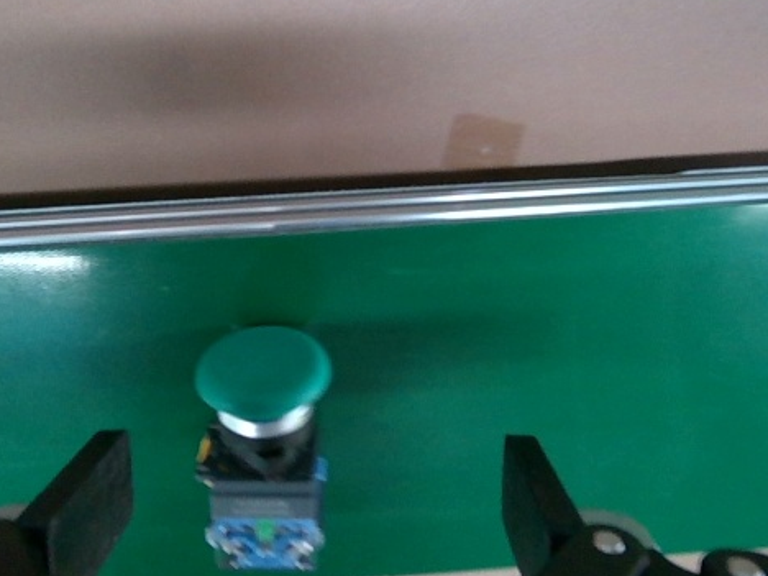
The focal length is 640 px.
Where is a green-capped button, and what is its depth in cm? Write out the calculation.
Location: (260, 373)
Endpoints: (196, 374), (330, 374)
Apparent size = 330 − 196 = 134 px
Physical size ≈ 4.2 cm
Distance from the camera = focal length × physical size ÷ apparent size = 640 × 4.2 ÷ 134 = 20.1 cm
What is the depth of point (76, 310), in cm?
21.4
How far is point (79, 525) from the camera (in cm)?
12.2
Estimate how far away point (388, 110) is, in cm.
24.9
